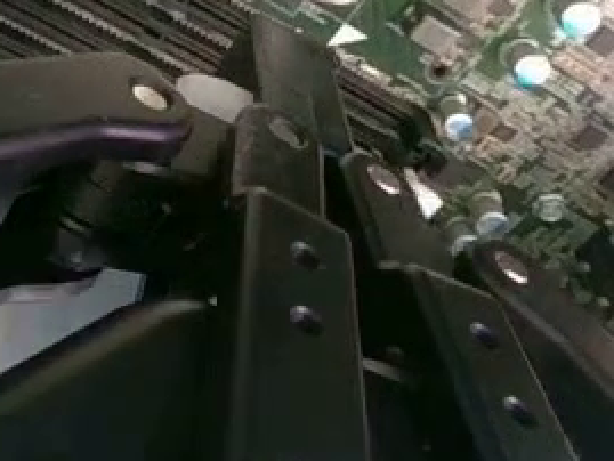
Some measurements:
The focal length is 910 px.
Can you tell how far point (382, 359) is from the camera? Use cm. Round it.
10 cm from the camera.
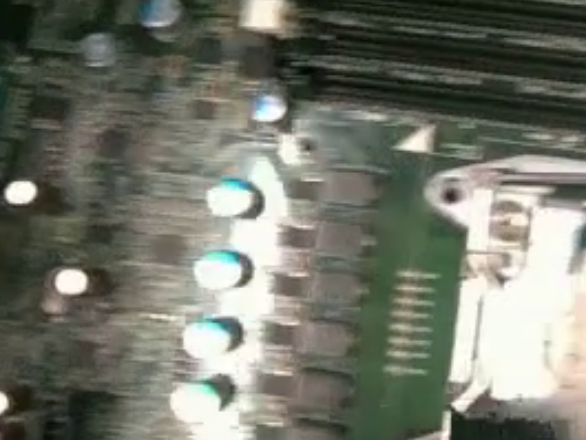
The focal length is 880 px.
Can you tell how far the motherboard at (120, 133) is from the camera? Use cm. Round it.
20 cm from the camera.
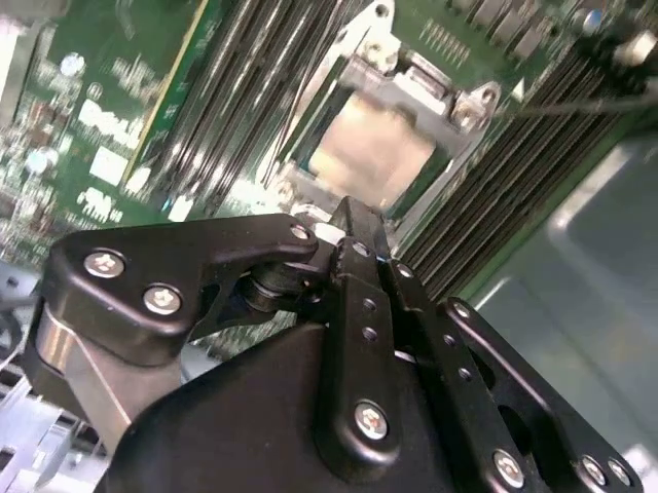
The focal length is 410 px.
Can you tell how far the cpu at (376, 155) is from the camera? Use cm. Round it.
17 cm from the camera.
